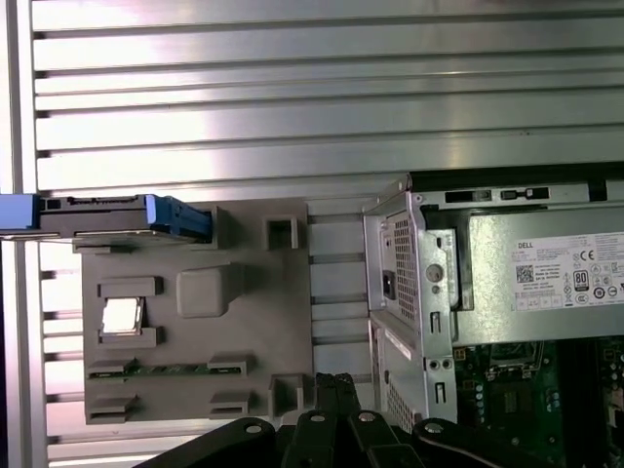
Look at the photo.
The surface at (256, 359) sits 36.8 cm from the camera.
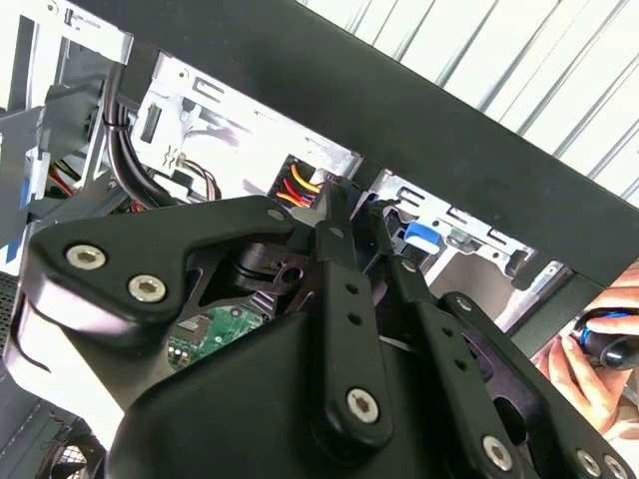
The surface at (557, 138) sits 32.2 cm from the camera.
